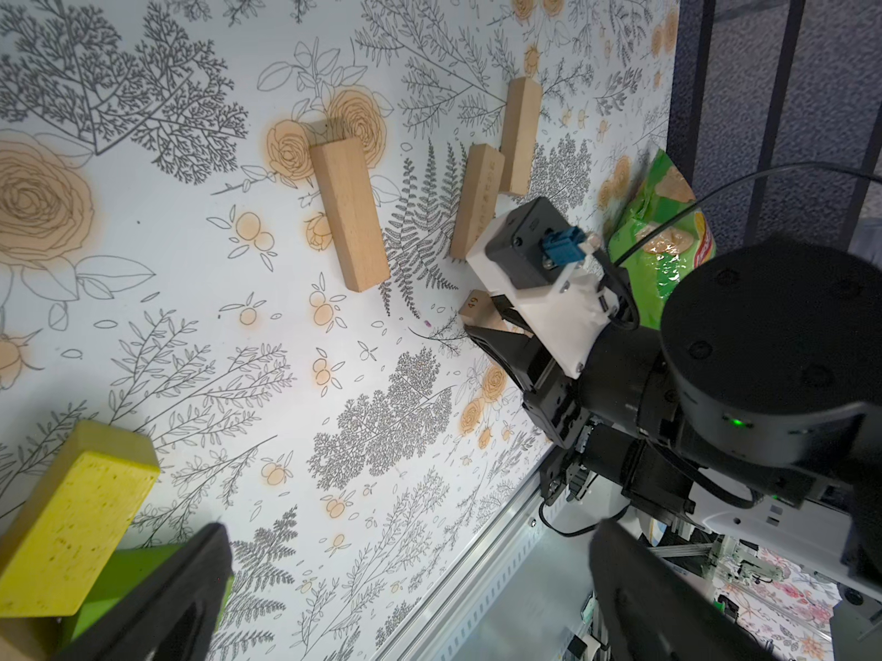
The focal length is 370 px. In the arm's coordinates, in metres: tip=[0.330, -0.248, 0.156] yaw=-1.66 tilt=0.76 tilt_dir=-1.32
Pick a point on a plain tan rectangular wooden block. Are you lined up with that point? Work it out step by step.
Plain tan rectangular wooden block: at (338, 159)
Spot straight below the gripper: (231, 384)
Offset right in the picture ≈ 0.056 m
Offset up in the picture ≈ 0.105 m
Picture right, in the arm's axes = (cos(yaw), sin(yaw)) = (cos(-1.66), sin(-1.66)) = (-0.089, -0.996)
Picture up, in the arm's axes = (-sin(yaw), cos(yaw)) = (0.996, -0.089)
Move = offset right × picture right + offset up × picture up = 0.056 × (-0.089, -0.996) + 0.105 × (0.996, -0.089) = (0.100, -0.065) m
Goal = tip + move = (0.330, -0.248) + (0.100, -0.065) = (0.430, -0.313) m
Distance to move = √(0.100² + (-0.065)²) = 0.119 m
Lined up (within 0.02 m)? 0.119 ≥ 0.02, so no
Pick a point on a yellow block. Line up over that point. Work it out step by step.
Yellow block: at (59, 542)
Spot straight below the gripper: (231, 384)
Offset right in the picture ≈ -0.072 m
Offset up in the picture ≈ -0.032 m
Picture right, in the arm's axes = (cos(yaw), sin(yaw)) = (cos(-1.66), sin(-1.66)) = (-0.089, -0.996)
Picture up, in the arm's axes = (-sin(yaw), cos(yaw)) = (0.996, -0.089)
Move = offset right × picture right + offset up × picture up = -0.072 × (-0.089, -0.996) + (-0.032) × (0.996, -0.089) = (-0.025, 0.075) m
Goal = tip + move = (0.330, -0.248) + (-0.025, 0.075) = (0.305, -0.173) m
Distance to move = √((-0.025)² + 0.075²) = 0.079 m
Lined up already (within 0.02 m)? 0.079 ≥ 0.02, so no
